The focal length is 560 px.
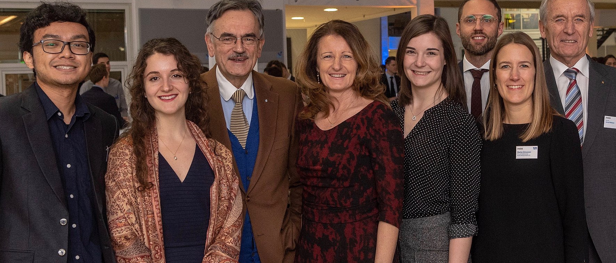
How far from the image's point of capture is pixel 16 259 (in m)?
2.13

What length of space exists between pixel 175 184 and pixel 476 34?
2297mm

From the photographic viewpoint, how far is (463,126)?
98.0 inches

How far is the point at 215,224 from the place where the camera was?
7.91 feet

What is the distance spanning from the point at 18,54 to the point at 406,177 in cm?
806

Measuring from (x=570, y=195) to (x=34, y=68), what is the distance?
2360 millimetres

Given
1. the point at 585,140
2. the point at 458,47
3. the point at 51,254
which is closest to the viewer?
the point at 51,254

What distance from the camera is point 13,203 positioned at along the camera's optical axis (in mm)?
2150

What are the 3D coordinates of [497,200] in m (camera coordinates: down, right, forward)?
(0.31, 0.86, 2.53)

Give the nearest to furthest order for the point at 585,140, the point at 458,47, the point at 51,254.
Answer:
1. the point at 51,254
2. the point at 585,140
3. the point at 458,47

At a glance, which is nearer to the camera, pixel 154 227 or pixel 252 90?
pixel 154 227

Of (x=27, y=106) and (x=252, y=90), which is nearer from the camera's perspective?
(x=27, y=106)

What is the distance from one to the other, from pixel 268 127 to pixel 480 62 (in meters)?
1.62

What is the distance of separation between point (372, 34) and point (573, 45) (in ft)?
24.2

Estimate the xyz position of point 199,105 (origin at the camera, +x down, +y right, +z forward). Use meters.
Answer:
(-0.12, -0.50, 2.62)

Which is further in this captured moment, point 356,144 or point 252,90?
point 252,90

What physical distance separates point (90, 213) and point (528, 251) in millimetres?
1895

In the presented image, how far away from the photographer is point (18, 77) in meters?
8.81

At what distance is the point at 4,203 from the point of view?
7.04ft

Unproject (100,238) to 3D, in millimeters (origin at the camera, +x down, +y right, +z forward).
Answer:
(442, -855, 2329)

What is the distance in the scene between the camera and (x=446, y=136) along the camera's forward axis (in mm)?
2463

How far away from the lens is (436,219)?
8.11 feet

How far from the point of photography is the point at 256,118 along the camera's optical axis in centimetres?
286
